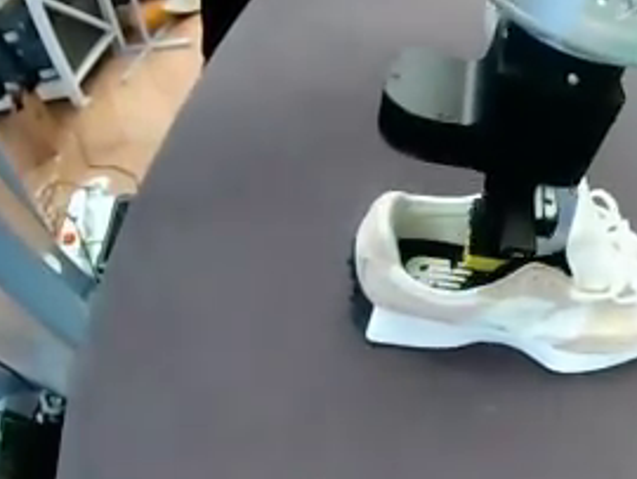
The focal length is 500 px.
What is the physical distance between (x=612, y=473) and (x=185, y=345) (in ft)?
1.225

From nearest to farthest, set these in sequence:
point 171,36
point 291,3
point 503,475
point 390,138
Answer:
point 390,138 → point 503,475 → point 291,3 → point 171,36

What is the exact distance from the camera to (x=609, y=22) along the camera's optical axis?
156mm

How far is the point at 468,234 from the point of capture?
0.338m

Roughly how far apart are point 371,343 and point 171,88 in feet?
5.821

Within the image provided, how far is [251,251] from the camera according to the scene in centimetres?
46.5

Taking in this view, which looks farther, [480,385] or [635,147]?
[635,147]

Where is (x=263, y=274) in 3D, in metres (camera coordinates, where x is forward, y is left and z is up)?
(0.449, 0.051, -0.030)

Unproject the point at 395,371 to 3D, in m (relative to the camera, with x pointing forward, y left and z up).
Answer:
(0.379, -0.059, -0.104)

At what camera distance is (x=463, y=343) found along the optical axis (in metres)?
0.367

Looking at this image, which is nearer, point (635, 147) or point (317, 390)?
point (317, 390)

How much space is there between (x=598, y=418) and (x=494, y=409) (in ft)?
0.282

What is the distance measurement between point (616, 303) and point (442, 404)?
0.154 m

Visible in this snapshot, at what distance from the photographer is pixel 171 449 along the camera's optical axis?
379 millimetres

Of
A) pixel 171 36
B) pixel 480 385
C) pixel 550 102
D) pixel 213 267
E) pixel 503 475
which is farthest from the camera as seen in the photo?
pixel 171 36

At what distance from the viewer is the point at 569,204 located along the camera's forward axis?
0.258 meters

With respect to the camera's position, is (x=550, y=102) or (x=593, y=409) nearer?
(x=550, y=102)

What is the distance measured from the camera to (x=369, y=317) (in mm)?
408

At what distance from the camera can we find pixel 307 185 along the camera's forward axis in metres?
0.496

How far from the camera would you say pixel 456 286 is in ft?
1.175

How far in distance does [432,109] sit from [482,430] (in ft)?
0.799

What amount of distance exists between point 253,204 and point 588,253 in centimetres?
31.7

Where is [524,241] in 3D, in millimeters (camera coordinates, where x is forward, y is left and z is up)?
(234, -103, 0)
